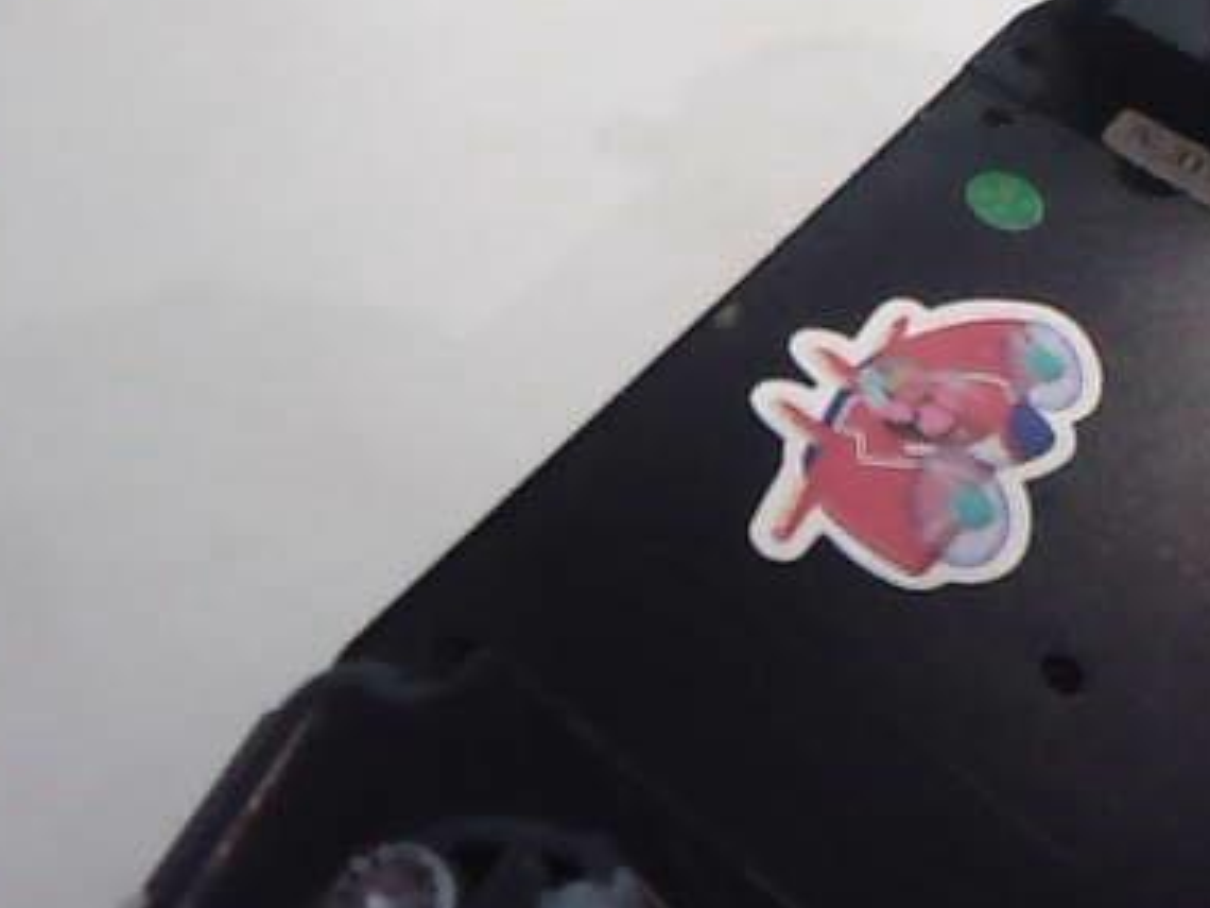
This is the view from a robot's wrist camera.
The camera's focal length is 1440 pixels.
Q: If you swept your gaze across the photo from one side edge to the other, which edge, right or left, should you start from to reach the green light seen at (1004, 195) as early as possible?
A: right
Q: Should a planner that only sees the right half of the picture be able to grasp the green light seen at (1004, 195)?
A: yes
